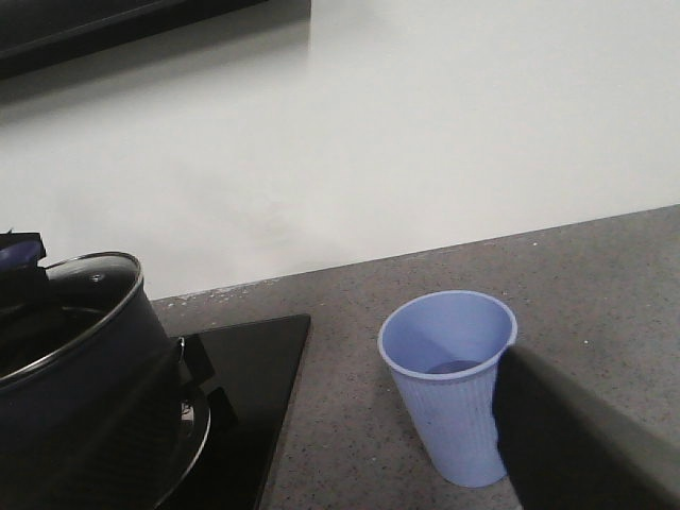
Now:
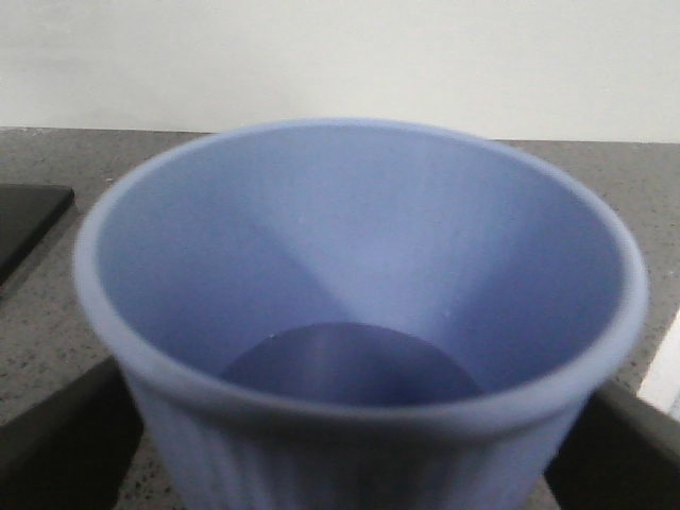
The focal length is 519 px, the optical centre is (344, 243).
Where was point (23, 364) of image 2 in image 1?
[323, 402]
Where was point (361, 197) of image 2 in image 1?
[449, 315]
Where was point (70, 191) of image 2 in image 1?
[308, 316]
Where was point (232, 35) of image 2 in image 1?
[369, 206]
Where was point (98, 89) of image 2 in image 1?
[301, 251]
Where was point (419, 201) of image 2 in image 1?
[469, 313]
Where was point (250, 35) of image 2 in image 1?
[379, 204]
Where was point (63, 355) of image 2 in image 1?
[338, 396]
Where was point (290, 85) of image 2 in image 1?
[408, 224]
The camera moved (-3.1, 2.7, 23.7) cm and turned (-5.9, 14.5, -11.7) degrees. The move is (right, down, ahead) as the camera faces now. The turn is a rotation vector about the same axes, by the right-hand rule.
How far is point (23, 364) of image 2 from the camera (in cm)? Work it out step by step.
In image 1: (323, 402)
Lens distortion: small
Without the rotation = (323, 402) rotated by (5.9, -14.5, 11.7) degrees = (162, 330)
Parallax in x = 162 - 23 = 139 px
Pixels from centre = 162 - 344 = -182 px
Depth = (focal length * move right - pixels from centre * move ahead) / parallax = (519 * (-3.1) - (-182) * 23.7) / 139 = (-1608.9 - (-4313.4)) / 139 = 2704.5 / 139 = 19.5 cm
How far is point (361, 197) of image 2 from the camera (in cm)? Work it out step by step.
In image 1: (449, 315)
Lens distortion: small
Without the rotation = (449, 315) rotated by (5.9, -14.5, 11.7) degrees = (306, 267)
Parallax in y = 267 - 197 = 70 px
Pixels from centre = 267 - 243 = 24 px
Depth = (focal length * move down - pixels from centre * move ahead) / parallax = (519 * 2.7 - 24 * 23.7) / 70 = (1401.3 - 568.8) / 70 = 832.5 / 70 = 11.9 cm
